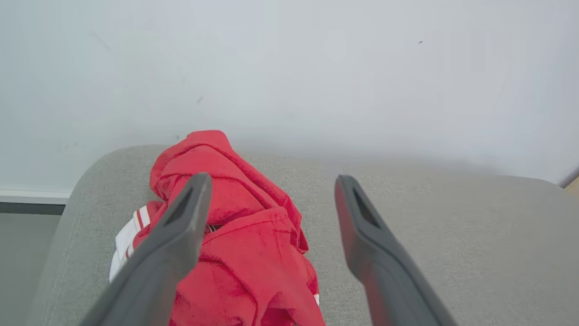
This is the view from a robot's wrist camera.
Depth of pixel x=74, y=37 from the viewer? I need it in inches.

Roughly 17.1 in from the viewpoint.

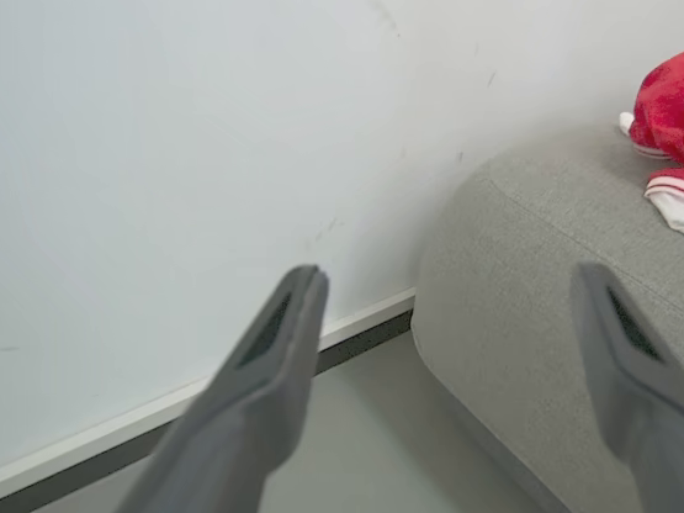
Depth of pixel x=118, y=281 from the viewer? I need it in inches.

Roughly 21.6 in from the viewpoint.

